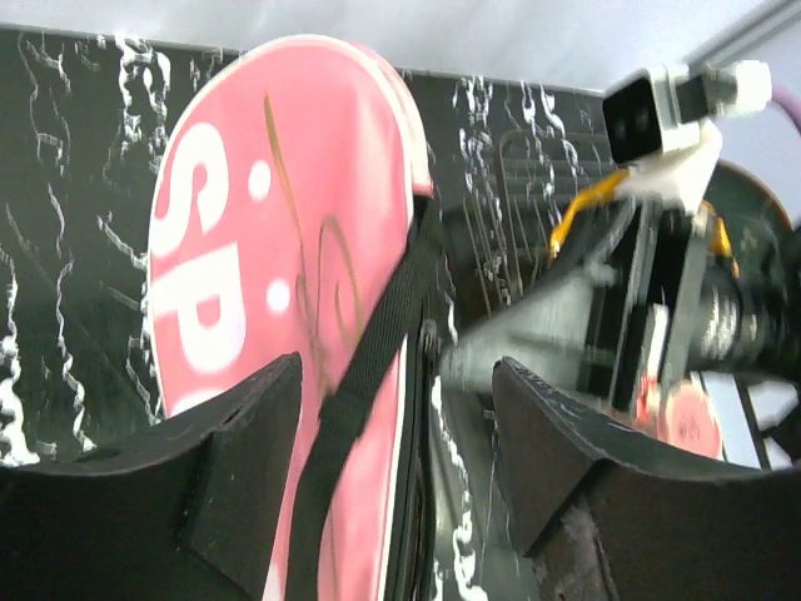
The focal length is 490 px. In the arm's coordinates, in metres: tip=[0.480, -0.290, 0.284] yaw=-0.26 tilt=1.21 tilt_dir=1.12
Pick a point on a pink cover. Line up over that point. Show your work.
Pink cover: at (309, 222)
Going straight down, the gripper lands at: (241, 417)
Error right in the image ≈ -0.005 m (as if seen from straight overhead; perspective puts the point's pixel right of the landing spot)
Error up in the image ≈ 0.090 m
Image right, in the arm's axes = (cos(yaw), sin(yaw)) = (cos(-0.26), sin(-0.26)) = (0.966, -0.257)
Image up, in the arm's axes = (-sin(yaw), cos(yaw)) = (0.257, 0.966)
Move = error right * image right + error up * image up = -0.005 * (0.966, -0.257) + 0.090 * (0.257, 0.966) = (0.018, 0.088) m
Goal = tip + move = (0.480, -0.290) + (0.018, 0.088) = (0.498, -0.202) m
Distance to move = sqrt(0.018^2 + 0.088^2) = 0.090 m
Lined up already (within 0.02 m)? 0.090 >= 0.02, so no
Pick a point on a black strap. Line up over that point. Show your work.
Black strap: at (346, 410)
Going straight down, the gripper lands at: (241, 417)
Error right in the image ≈ 0.016 m
Error up in the image ≈ -0.006 m
Image right, in the arm's axes = (cos(yaw), sin(yaw)) = (cos(-0.26), sin(-0.26)) = (0.966, -0.257)
Image up, in the arm's axes = (-sin(yaw), cos(yaw)) = (0.257, 0.966)
Move = error right * image right + error up * image up = 0.016 * (0.966, -0.257) + (-0.006) * (0.257, 0.966) = (0.014, -0.010) m
Goal = tip + move = (0.480, -0.290) + (0.014, -0.010) = (0.494, -0.300) m
Distance to move = sqrt(0.014^2 + (-0.010)^2) = 0.017 m
Lined up already (within 0.02 m)? 0.017 < 0.02, so yes
